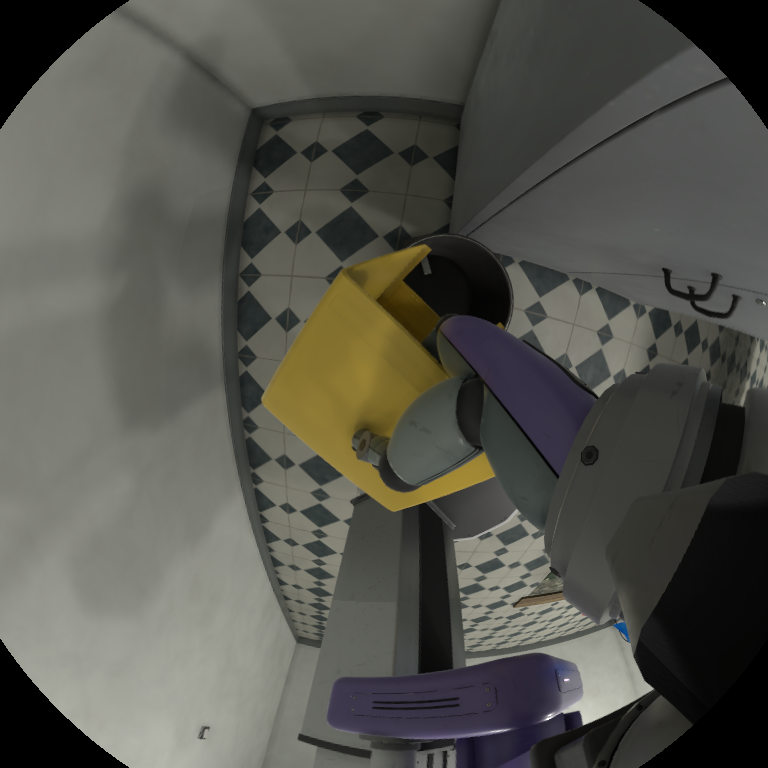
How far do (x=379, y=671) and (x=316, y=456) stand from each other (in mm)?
830

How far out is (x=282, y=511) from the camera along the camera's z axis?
1.180m

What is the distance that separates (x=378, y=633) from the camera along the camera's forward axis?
336mm

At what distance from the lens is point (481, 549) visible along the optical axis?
118.2 centimetres

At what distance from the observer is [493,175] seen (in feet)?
0.936

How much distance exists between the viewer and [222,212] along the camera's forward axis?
2.058ft

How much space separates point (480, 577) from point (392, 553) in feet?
4.060

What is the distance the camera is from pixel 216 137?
45.3 centimetres

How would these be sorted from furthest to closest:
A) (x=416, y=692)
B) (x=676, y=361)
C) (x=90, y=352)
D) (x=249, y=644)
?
(x=249, y=644), (x=676, y=361), (x=90, y=352), (x=416, y=692)

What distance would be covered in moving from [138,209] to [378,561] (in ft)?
3.000

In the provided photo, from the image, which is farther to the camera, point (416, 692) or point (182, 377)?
point (182, 377)

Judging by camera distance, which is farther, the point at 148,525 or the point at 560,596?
the point at 560,596

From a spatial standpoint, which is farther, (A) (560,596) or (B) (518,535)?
(A) (560,596)

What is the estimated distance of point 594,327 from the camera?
76.9 cm

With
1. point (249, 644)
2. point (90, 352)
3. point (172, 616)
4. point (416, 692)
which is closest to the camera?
point (416, 692)

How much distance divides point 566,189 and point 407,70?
62.1 cm

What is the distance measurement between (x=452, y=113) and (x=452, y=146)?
0.119 metres

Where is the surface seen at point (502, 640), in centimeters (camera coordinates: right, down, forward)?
(121.8, 263.7, 179.5)

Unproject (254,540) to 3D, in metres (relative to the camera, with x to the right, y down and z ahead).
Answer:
(-0.665, 0.803, 1.162)

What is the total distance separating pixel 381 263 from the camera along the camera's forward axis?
0.589ft

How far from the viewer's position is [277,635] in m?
1.408

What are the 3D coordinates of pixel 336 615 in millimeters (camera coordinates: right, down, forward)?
(-96, 468, 419)

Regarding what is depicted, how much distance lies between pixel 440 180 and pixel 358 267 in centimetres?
78.1
